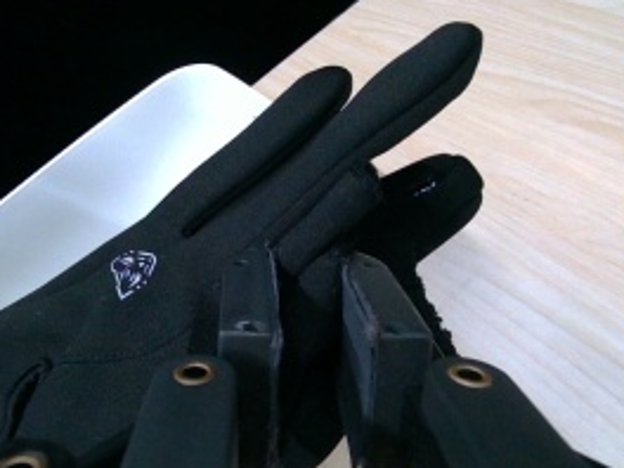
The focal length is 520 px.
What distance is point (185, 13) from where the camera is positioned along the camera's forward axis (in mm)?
519

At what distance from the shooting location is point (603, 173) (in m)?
0.322

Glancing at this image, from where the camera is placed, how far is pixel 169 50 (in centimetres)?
53.2

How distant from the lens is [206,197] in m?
0.132

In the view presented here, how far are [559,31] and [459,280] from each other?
214mm

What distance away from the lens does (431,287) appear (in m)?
0.310

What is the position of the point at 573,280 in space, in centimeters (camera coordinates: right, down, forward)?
(13.8, 2.5, 29.0)

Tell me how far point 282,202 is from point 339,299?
1.28 inches

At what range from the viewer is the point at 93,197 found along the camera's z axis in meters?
0.353

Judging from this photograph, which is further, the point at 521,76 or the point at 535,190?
the point at 521,76

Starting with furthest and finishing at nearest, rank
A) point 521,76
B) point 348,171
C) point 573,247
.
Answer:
point 521,76
point 573,247
point 348,171

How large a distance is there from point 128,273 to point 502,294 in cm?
22.4

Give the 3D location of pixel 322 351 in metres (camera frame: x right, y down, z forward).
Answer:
(0.002, 0.020, 0.088)

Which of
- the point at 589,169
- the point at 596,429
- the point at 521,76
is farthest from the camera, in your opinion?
the point at 521,76

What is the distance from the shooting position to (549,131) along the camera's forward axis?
1.150 ft

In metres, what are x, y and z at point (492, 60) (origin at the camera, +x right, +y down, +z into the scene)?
(0.131, -0.128, 0.401)

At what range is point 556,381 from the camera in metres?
0.264

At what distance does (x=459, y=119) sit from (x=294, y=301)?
1.039 ft

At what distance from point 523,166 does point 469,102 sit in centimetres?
7.0

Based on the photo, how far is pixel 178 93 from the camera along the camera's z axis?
0.347m

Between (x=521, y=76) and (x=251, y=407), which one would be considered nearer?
(x=251, y=407)

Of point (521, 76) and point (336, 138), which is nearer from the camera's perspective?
point (336, 138)

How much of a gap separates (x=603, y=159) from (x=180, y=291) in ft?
0.973
